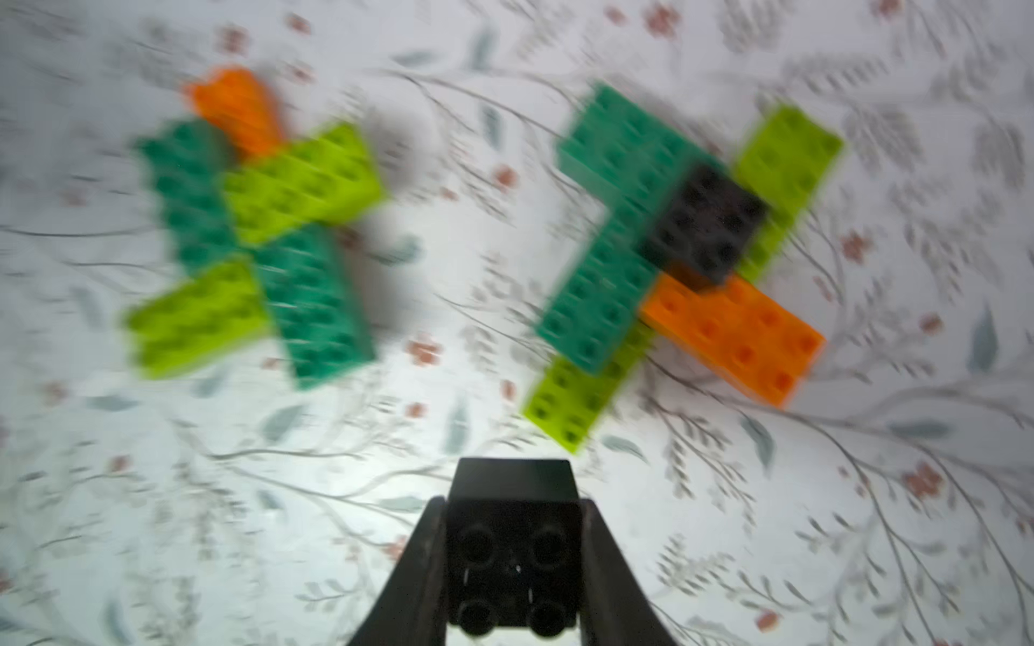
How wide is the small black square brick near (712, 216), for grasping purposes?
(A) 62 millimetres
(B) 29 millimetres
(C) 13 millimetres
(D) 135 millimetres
B
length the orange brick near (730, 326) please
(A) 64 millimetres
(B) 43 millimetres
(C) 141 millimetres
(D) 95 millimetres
A
